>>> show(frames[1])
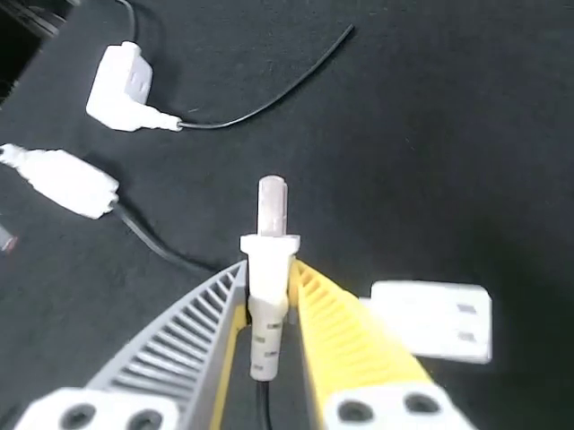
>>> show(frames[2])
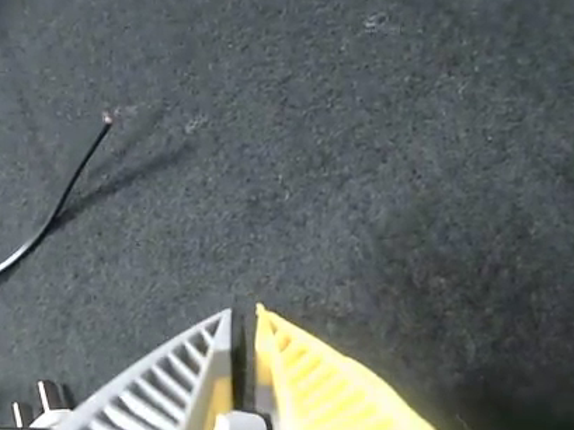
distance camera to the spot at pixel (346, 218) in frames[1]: 21.9 cm
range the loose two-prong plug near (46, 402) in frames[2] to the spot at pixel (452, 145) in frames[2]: 14.8 cm
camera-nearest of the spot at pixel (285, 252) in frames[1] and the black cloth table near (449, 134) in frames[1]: The spot at pixel (285, 252) in frames[1]
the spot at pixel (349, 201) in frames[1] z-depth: 22.0 cm
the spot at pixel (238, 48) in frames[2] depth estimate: 21.0 cm
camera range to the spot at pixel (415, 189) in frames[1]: 21.1 cm
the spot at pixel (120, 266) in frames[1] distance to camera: 25.3 cm
